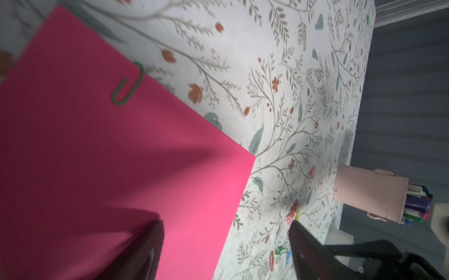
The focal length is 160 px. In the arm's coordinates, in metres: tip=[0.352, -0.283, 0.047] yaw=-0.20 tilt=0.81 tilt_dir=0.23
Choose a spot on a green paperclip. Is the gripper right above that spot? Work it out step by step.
Green paperclip: at (127, 85)
Where the gripper would land: (198, 209)
Offset right in the image: about -0.038 m
Offset up in the image: about 0.077 m
Image right, in the arm's axes = (cos(yaw), sin(yaw)) = (cos(-0.20), sin(-0.20)) = (0.980, -0.199)
Image up, in the arm's axes = (-sin(yaw), cos(yaw)) = (0.199, 0.980)
Move = offset right * image right + offset up * image up = -0.038 * (0.980, -0.199) + 0.077 * (0.199, 0.980) = (-0.022, 0.083) m
Goal = tip + move = (0.352, -0.283) + (-0.022, 0.083) = (0.330, -0.200) m
Distance to move = sqrt((-0.022)^2 + 0.083^2) = 0.086 m
Lined up (within 0.02 m)? 0.086 >= 0.02, so no
